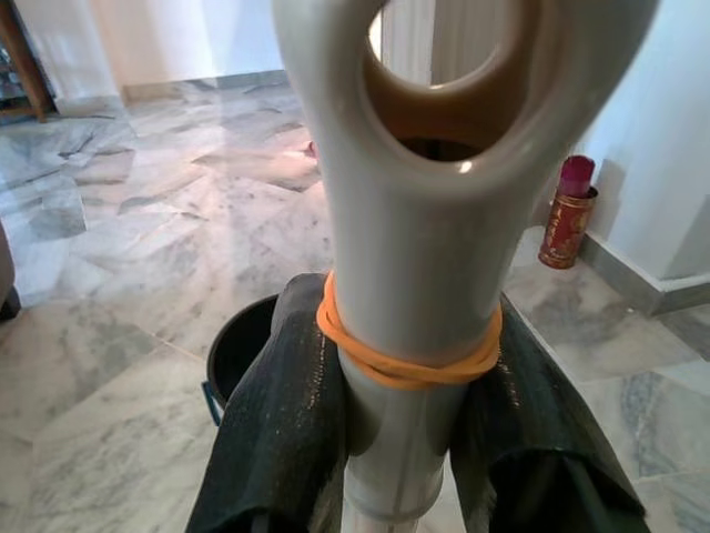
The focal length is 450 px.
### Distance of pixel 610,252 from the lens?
about 117.9 cm

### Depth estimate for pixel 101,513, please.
about 79.9 cm

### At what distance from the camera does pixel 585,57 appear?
about 4.8 cm

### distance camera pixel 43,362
about 104.5 cm

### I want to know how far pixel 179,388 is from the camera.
about 97.8 cm

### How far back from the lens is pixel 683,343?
about 102.4 cm

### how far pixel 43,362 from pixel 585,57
about 127.6 cm

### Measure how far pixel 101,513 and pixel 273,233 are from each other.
about 85.0 cm

